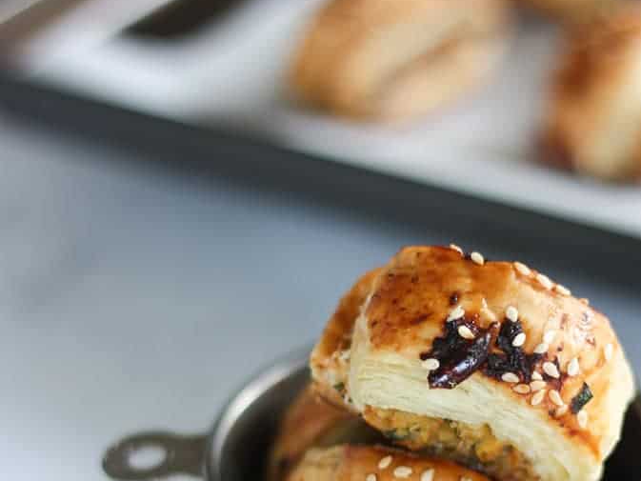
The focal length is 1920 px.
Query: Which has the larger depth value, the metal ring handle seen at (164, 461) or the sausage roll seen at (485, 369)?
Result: the metal ring handle
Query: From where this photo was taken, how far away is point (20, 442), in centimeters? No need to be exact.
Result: 51 cm
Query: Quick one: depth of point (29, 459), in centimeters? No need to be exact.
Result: 50 cm
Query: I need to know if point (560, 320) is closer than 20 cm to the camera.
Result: no
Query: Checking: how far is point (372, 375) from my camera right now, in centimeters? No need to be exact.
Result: 34 cm
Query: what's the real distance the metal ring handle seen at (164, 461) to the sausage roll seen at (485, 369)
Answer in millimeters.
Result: 81 mm
